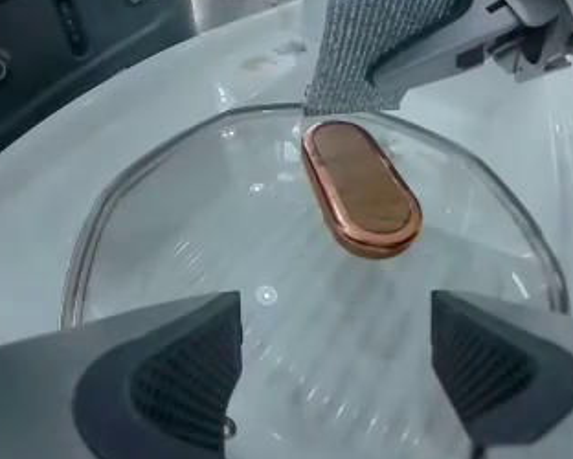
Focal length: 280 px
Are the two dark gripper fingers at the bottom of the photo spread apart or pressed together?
Spread apart
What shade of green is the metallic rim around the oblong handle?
The rim isn't green; it is a shiny copper color.
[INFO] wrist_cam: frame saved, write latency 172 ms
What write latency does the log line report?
172 ms
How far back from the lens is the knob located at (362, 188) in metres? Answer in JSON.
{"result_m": 0.105}
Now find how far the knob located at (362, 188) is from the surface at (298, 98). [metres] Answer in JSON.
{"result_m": 0.195}
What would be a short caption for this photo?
Gripper over a clear glass lid
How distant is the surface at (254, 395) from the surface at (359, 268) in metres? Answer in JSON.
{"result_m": 0.106}
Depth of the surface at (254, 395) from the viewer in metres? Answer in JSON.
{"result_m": 0.164}
